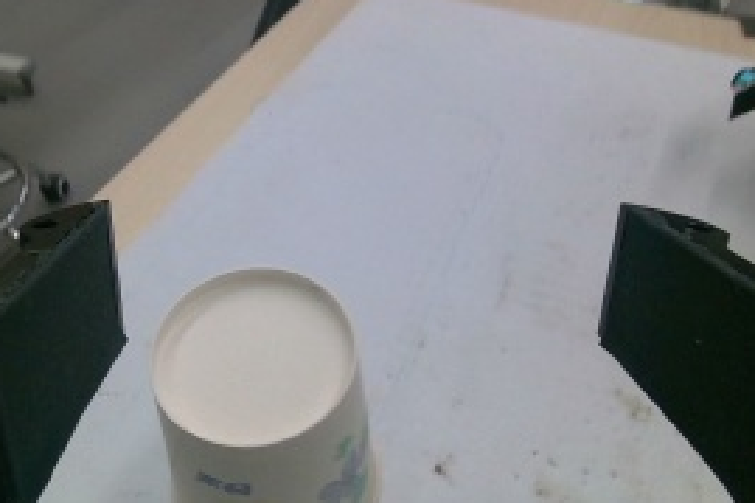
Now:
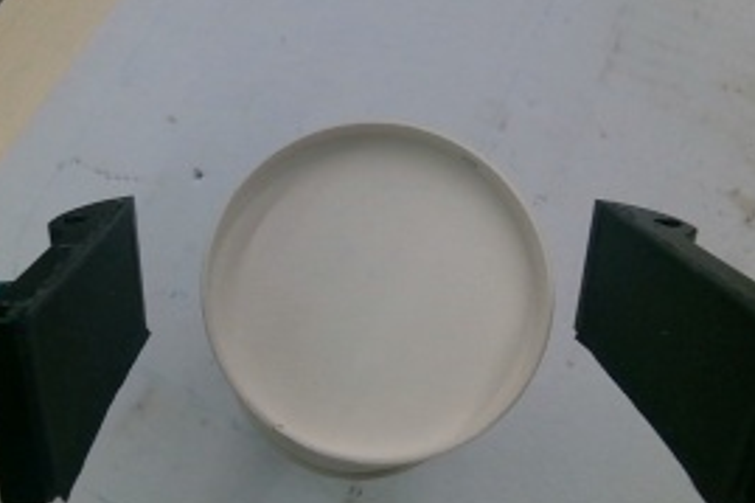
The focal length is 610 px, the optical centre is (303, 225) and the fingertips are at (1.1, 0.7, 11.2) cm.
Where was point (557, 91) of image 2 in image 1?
[463, 317]
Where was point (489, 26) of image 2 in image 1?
[406, 271]
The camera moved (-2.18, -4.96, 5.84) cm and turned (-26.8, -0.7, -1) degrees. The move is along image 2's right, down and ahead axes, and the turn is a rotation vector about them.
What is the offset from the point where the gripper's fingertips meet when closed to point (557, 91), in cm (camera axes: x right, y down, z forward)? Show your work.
Same point in image 1: (463, 317)
Lens distortion: small
Corrected for the turn = (463, 317) rotated by (26.8, 0.7, 1) degrees = (479, 27)
Shift in x = 479 - 557 = -78 px
Pixels from centre = 479 - 303 = 176 px
Depth = (focal length * move right - pixels from centre * move ahead) / shift = (610 * (-2.18) - 176 * 5.84) / (-78) = (-1329.8 - 1027.84) / (-78) = -2357.64 / (-78) = 30.2 cm
Right of the camera = (x - centre x) * depth / focal length = (557 - 303) * 30.2 / 610 = 12.6 cm
Down from the camera = (y - centre y) * depth / focal length = (91 - 225) * 30.2 / 610 = -6.6 cm
From the fingertips = (right, down, depth) - fingertips = (12.6, -6.6, 30.2) - (1.1, 0.7, 11.2) = (11.5, -7.3, 19.0) cm
Between the fingers? no
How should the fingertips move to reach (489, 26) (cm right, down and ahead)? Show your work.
Same point in image 1: (406, 271)
Lens distortion: small
Corrected for the turn = (406, 271) rotated by (26.8, 0.7, 1) degrees = (424, -26)
Shift in x = 424 - 489 = -65 px
Pixels from centre = 424 - 303 = 121 px
Depth = (focal length * move right - pixels from centre * move ahead) / shift = (610 * (-2.18) - 121 * 5.84) / (-65) = (-1329.8 - 706.64) / (-65) = -2036.44 / (-65) = 31.3 cm
Right of the camera = (x - centre x) * depth / focal length = (489 - 303) * 31.3 / 610 = 9.5 cm
Down from the camera = (y - centre y) * depth / focal length = (26 - 225) * 31.3 / 610 = -10.2 cm
From the fingertips = (right, down, depth) - fingertips = (9.5, -10.2, 31.3) - (1.1, 0.7, 11.2) = (8.4, -10.9, 20.1) cm
Between the fingers? no
